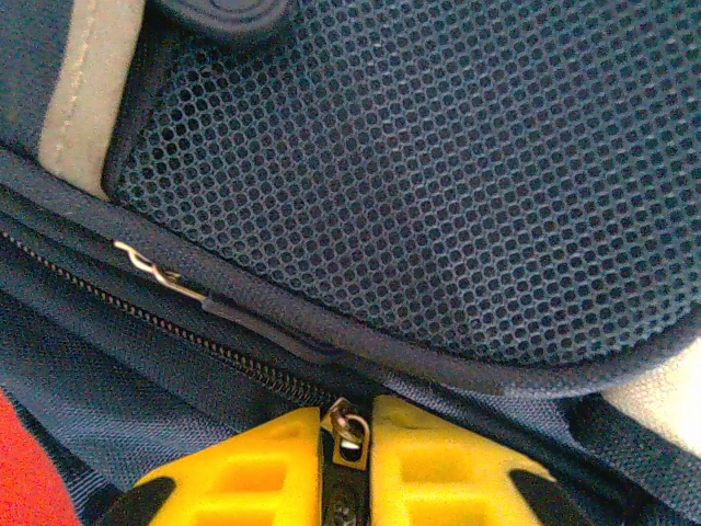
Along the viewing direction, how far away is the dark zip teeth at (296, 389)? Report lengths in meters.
0.091
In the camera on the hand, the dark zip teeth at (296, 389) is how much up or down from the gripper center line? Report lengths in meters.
up: 0.009
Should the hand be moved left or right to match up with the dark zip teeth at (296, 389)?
left
